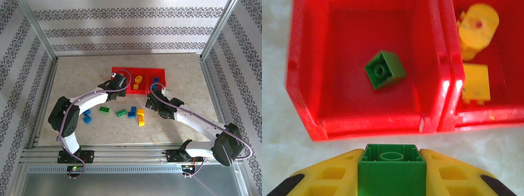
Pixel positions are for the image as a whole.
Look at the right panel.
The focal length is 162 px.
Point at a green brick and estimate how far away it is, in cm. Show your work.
Position in the image: (392, 172)
Endpoints: (358, 170), (426, 170)
Size in pixels = 426 - 358 = 68 px
Real size ~ 2.9 cm
Distance from the camera = focal length * real size / size in pixels = 162 * 2.9 / 68 = 6.9 cm
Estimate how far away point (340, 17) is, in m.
0.210
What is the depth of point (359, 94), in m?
0.192
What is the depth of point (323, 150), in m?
0.178
